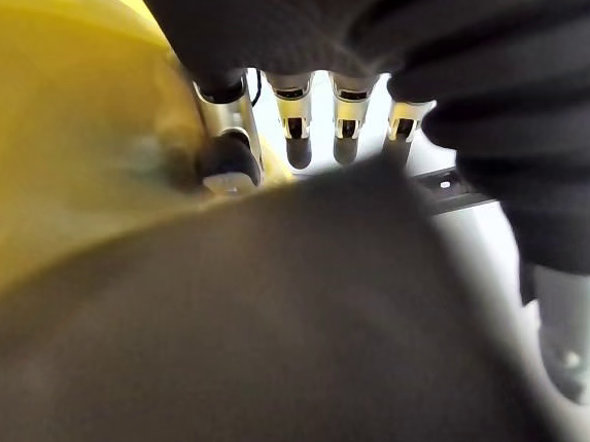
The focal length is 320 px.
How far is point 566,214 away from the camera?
75 millimetres

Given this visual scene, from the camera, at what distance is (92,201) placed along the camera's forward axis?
0.12m

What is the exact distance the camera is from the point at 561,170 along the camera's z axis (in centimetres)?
6.9

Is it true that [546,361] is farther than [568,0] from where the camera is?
Yes

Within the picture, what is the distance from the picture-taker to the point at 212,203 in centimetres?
13.4

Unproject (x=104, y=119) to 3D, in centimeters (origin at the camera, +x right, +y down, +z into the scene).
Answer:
(-6.2, -3.3, 11.3)

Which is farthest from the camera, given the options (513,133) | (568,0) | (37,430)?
(37,430)

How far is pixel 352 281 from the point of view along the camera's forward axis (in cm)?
13.0

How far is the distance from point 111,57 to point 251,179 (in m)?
0.06

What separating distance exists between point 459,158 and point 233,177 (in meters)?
0.08

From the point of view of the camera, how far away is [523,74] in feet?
0.17

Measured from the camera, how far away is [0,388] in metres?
0.11

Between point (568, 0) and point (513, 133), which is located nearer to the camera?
point (568, 0)

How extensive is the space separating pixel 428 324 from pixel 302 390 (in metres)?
0.06

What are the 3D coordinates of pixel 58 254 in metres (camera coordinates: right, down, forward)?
(-0.080, 0.012, 0.114)

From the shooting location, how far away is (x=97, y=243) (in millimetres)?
119

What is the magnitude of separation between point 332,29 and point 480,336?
0.13 metres

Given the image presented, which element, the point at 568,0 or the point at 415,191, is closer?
the point at 568,0

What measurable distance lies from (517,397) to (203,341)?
125mm

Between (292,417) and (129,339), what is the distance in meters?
0.06

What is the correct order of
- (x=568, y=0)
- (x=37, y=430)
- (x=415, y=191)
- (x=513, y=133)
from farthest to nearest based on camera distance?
(x=415, y=191), (x=37, y=430), (x=513, y=133), (x=568, y=0)

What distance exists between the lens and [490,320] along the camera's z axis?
13.5 centimetres

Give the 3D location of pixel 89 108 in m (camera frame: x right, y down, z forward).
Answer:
(-0.065, -0.036, 0.110)
